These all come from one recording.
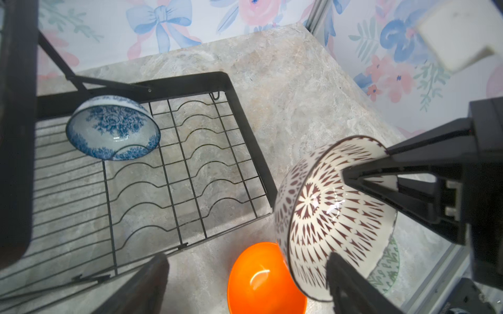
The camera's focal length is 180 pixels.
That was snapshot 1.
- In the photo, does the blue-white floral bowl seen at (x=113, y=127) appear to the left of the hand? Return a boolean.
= True
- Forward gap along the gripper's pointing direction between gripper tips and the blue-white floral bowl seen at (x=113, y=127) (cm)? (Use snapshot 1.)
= 24.2
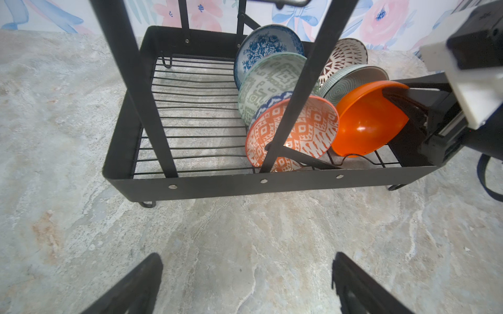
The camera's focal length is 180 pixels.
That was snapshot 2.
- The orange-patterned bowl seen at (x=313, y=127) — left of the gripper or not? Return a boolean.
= False
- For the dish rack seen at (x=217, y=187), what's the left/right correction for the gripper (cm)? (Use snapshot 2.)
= left by 3.1
